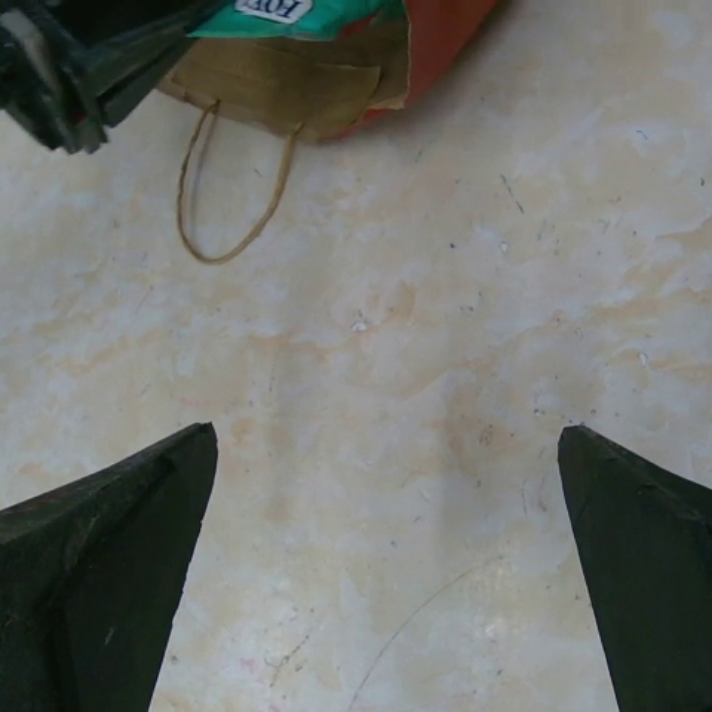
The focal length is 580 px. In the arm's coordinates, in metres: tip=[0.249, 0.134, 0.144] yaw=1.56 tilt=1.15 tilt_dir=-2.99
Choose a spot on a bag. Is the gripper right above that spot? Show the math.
Bag: at (301, 89)
Going straight down, the gripper lands at: (487, 470)
Gap right in the image ≈ -0.097 m
Gap up in the image ≈ 0.219 m
Image right, in the arm's axes = (cos(yaw), sin(yaw)) = (cos(1.56), sin(1.56)) = (0.011, 1.000)
Image up, in the arm's axes = (-sin(yaw), cos(yaw)) = (-1.000, 0.011)
Move = gap right * image right + gap up * image up = -0.097 * (0.011, 1.000) + 0.219 * (-1.000, 0.011) = (-0.220, -0.095) m
Target = tip + move = (0.249, 0.134) + (-0.220, -0.095) = (0.029, 0.039) m
Distance to move = sqrt((-0.220)^2 + (-0.095)^2) = 0.240 m
Lined up (within 0.02 m)? 0.240 >= 0.02, so no
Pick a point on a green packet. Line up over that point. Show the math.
Green packet: at (321, 25)
Going straight down, the gripper lands at: (487, 470)
Gap right in the image ≈ -0.043 m
Gap up in the image ≈ 0.174 m
Image right, in the arm's axes = (cos(yaw), sin(yaw)) = (cos(1.56), sin(1.56)) = (0.011, 1.000)
Image up, in the arm's axes = (-sin(yaw), cos(yaw)) = (-1.000, 0.011)
Move = gap right * image right + gap up * image up = -0.043 * (0.011, 1.000) + 0.174 * (-1.000, 0.011) = (-0.174, -0.041) m
Target = tip + move = (0.249, 0.134) + (-0.174, -0.041) = (0.075, 0.093) m
Distance to move = sqrt((-0.174)^2 + (-0.041)^2) = 0.179 m
Lined up already (within 0.02 m)? 0.179 >= 0.02, so no
